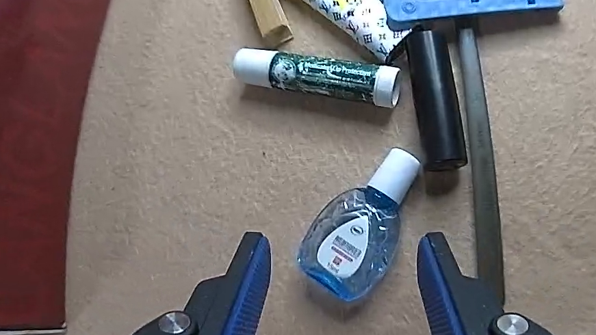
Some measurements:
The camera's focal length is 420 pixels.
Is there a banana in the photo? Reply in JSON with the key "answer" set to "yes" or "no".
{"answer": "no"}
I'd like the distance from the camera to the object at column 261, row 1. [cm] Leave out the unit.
18.5
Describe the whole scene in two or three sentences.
Several small items lie on a tan surface, including a clear blue bottle with a white cap, a green and white tube, a black cylinder and a grey rod with a blue piece at its end. Part of a wooden item and a white patterned item show at the top, and a dark red area runs down the left side. Two blue and black gripper fingers reach in from the bottom.
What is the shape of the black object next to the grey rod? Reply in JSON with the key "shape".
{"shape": "cylinder"}
